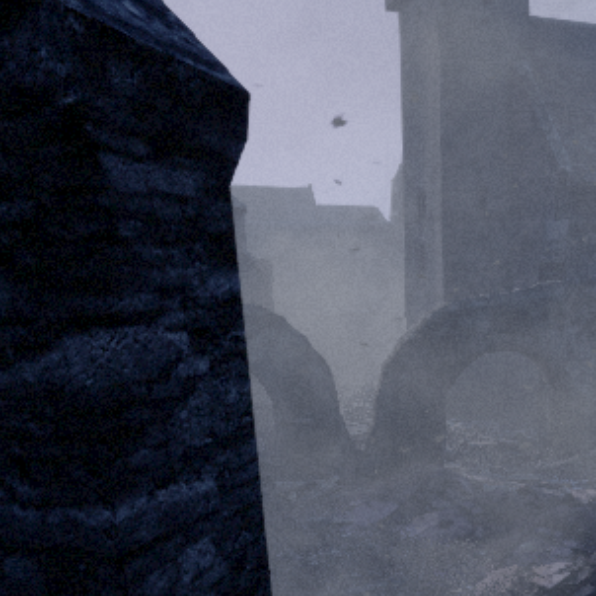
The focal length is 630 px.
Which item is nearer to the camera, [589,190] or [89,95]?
[89,95]

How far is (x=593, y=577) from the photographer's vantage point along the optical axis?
7189 millimetres

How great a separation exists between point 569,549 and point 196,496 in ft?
27.5

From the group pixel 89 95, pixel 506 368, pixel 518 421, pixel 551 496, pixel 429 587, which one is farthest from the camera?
pixel 506 368

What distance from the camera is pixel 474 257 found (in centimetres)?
1970

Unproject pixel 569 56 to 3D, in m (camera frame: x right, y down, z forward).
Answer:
(9.05, -7.85, 21.13)

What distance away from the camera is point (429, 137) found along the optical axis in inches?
805

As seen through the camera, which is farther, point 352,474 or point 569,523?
point 352,474

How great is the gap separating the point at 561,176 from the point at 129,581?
18022 mm

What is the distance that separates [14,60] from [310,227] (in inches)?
1742

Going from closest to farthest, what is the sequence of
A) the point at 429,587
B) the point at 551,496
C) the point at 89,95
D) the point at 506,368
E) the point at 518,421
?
the point at 89,95, the point at 429,587, the point at 551,496, the point at 518,421, the point at 506,368

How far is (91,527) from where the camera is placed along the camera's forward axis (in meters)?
1.62

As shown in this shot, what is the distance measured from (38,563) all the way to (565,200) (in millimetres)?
18319

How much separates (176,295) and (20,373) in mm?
440

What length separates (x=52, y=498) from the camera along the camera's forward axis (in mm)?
1679

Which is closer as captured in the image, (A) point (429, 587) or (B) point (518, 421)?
(A) point (429, 587)

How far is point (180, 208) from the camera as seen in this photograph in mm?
1905

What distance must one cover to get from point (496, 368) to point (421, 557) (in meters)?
11.9

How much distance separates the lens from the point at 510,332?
1323 cm

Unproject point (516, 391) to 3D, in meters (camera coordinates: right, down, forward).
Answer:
(7.18, 3.08, 19.69)

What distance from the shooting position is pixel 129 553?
1596mm

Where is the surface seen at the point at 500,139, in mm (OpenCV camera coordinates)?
(6416, -4860, 19939)

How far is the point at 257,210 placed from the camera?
56.6 m
